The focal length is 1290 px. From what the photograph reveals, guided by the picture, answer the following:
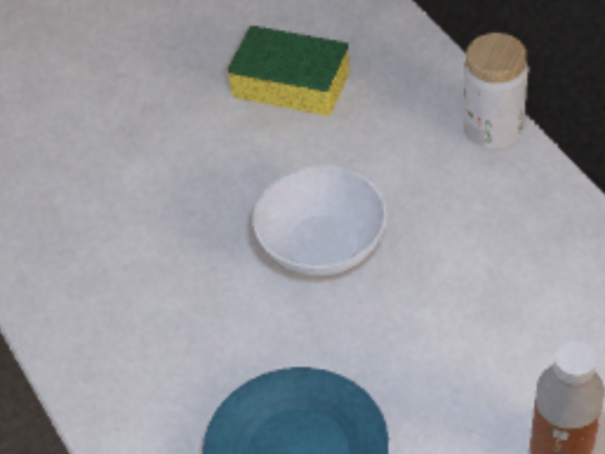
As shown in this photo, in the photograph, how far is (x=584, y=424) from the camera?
97.0 centimetres

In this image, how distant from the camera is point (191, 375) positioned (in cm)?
113.5

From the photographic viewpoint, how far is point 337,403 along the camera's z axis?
1.091 metres

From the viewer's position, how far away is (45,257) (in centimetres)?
123.4

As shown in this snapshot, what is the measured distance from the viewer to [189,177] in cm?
128.5

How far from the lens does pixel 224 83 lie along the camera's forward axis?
1.366 m

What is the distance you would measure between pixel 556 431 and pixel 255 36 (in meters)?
0.565

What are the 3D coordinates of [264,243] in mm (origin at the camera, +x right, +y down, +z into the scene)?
(-34, 15, 1168)

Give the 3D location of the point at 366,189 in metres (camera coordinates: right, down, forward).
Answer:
(0.059, -0.035, 1.211)

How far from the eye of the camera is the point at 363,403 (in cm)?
108.3

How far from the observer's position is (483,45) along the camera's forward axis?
1.220 m

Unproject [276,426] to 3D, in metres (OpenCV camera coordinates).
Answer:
(-0.022, 0.169, 1.089)

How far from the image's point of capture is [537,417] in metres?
0.991
